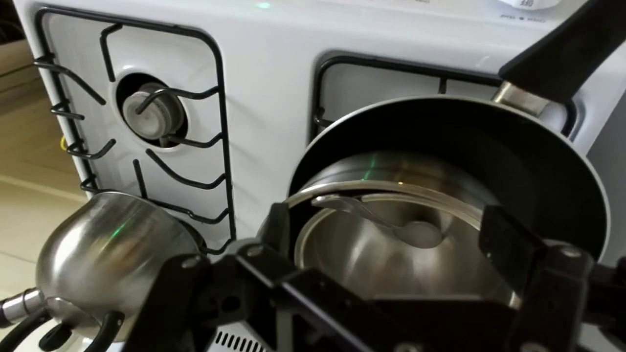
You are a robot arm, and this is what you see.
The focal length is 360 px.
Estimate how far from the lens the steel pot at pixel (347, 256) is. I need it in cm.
35.9 cm.

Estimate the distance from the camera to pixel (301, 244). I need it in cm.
29.7 cm.

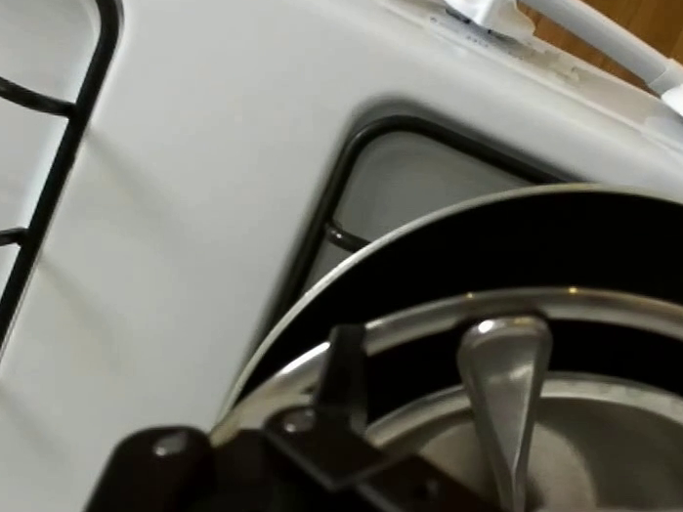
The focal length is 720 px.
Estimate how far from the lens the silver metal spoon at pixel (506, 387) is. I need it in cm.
17.2 cm.

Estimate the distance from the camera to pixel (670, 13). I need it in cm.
118.8 cm.

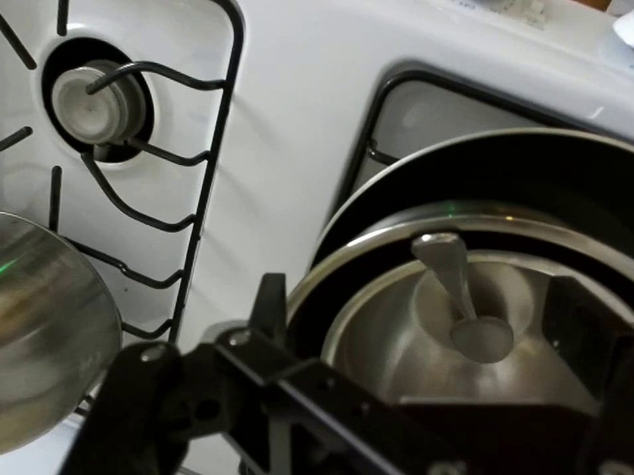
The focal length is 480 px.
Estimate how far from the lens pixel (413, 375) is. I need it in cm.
33.4 cm.

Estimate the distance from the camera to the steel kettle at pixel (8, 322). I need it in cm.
36.4 cm.

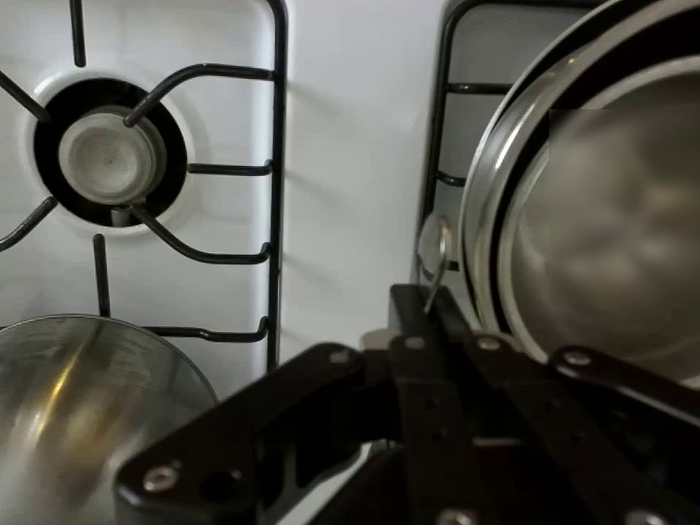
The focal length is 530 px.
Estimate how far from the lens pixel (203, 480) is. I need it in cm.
8.4 cm.

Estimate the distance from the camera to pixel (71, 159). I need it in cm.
34.2 cm.

